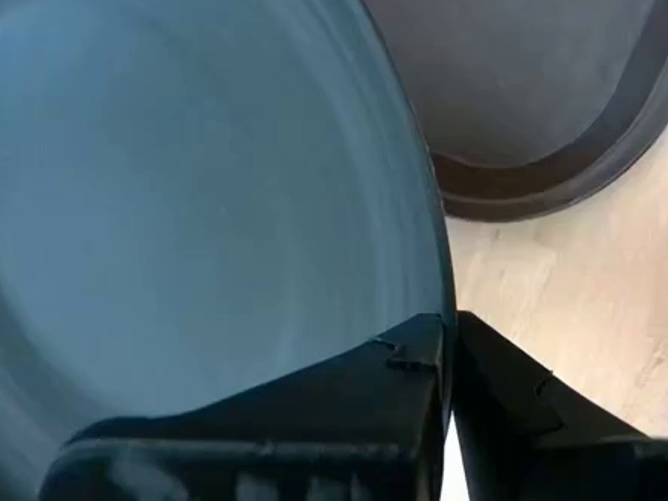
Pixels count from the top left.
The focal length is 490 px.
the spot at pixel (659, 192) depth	17.4 centimeters
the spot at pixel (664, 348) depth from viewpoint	17.7 centimeters
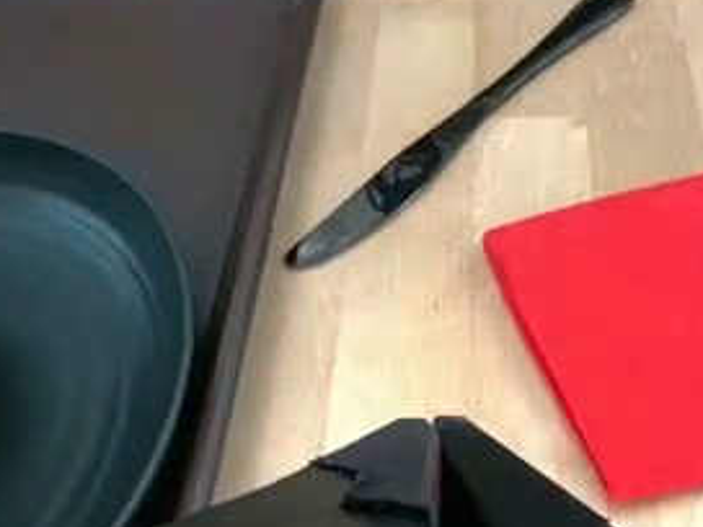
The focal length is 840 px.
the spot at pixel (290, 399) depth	28.5 centimeters
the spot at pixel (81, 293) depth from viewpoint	30.5 centimeters
